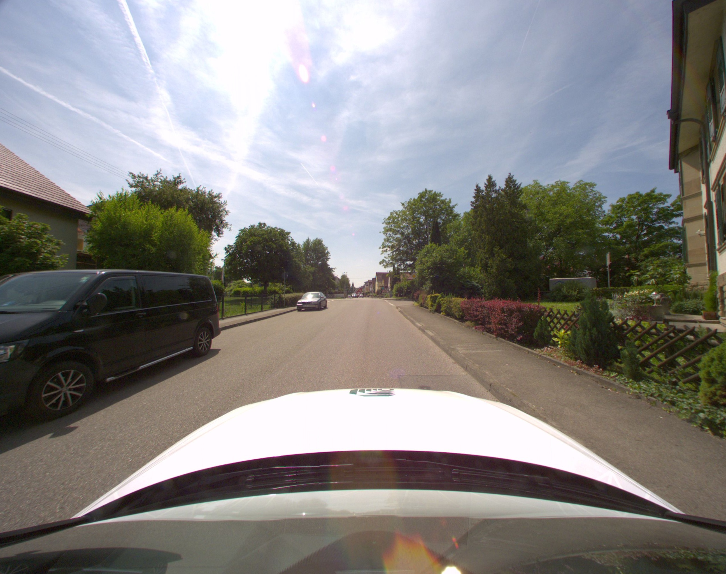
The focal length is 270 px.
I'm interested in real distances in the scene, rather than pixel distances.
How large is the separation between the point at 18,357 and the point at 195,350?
10.1 feet

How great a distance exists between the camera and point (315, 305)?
65.5 feet

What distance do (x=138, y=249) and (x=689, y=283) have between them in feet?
89.5

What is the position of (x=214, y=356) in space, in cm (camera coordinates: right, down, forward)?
(-366, 167, 649)

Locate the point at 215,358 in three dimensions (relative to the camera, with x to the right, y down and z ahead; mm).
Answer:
(-3471, 1648, 6181)

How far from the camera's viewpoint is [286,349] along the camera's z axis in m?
6.93

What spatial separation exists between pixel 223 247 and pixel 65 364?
3260 centimetres

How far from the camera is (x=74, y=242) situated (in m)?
15.0

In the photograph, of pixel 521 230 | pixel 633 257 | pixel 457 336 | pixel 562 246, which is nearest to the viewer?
pixel 457 336

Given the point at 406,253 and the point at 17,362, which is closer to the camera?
the point at 17,362

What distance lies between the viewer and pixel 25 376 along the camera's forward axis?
3.03 metres

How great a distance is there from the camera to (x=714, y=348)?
270 cm

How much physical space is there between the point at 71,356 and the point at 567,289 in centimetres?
2414

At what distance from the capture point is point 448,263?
16.7 meters

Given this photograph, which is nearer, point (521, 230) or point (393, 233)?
point (521, 230)

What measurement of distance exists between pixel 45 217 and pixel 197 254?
262 inches

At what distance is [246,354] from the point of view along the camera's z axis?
654 centimetres

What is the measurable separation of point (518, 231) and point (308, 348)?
21.8 m

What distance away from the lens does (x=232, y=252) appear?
107 feet

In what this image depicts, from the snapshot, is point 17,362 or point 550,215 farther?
point 550,215

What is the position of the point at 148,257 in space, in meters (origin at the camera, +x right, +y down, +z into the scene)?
(-11.67, -1.47, 14.41)

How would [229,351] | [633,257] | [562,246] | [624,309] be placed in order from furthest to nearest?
[633,257] > [562,246] > [624,309] > [229,351]

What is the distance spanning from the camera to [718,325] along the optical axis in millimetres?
8221
